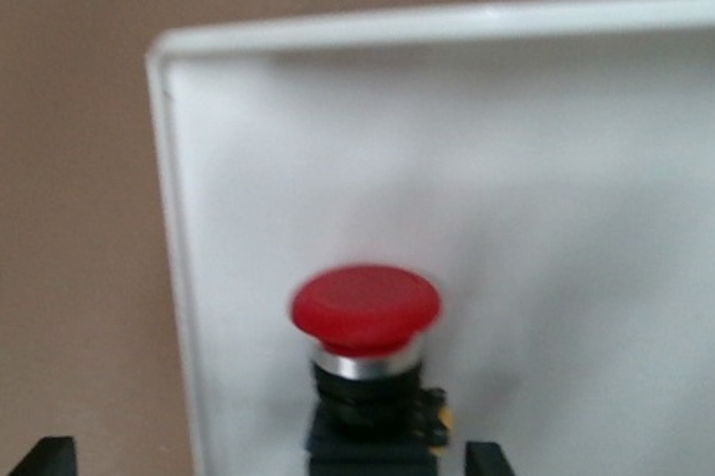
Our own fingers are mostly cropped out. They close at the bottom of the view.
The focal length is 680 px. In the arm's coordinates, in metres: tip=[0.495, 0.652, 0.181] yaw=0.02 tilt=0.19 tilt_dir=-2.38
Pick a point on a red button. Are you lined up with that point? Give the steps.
Red button: pixel (366, 396)
Where the gripper would land: (310, 362)
Error right in the image ≈ 0.020 m
Error up in the image ≈ 0.005 m (as if seen from straight overhead; perspective puts the point's pixel below the landing spot)
Image right, in the arm's axes = (cos(yaw), sin(yaw)) = (cos(0.02), sin(0.02)) = (1.000, 0.020)
Image up, in the arm's axes = (-sin(yaw), cos(yaw)) = (-0.020, 1.000)
Move = error right * image right + error up * image up = 0.020 * (1.000, 0.020) + 0.005 * (-0.020, 1.000) = (0.020, 0.005) m
Target = tip + move = (0.495, 0.652) + (0.020, 0.005) = (0.515, 0.657) m
Distance to move = sqrt(0.020^2 + 0.005^2) = 0.021 m
Lined up (within 0.02 m)? 0.021 >= 0.02, so no
